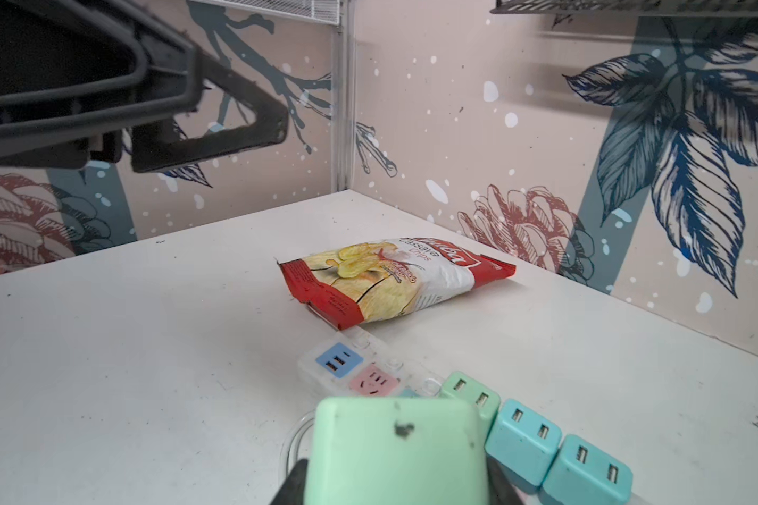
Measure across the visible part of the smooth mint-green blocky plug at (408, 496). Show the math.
Actual size ~ 3.9 cm
Edges: (303, 496), (488, 496)
Size in the image = 488 - 303 = 185 px
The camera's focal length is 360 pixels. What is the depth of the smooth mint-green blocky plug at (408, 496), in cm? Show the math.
Distance from the camera = focal length * actual size / size in the image = 360 * 3.9 / 185 = 7.6 cm
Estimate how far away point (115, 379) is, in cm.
33.7
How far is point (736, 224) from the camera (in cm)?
47.4
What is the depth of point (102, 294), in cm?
44.2
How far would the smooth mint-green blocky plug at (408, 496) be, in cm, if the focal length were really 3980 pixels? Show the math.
Distance from the camera = focal length * actual size / size in the image = 3980 * 3.9 / 185 = 83.9 cm
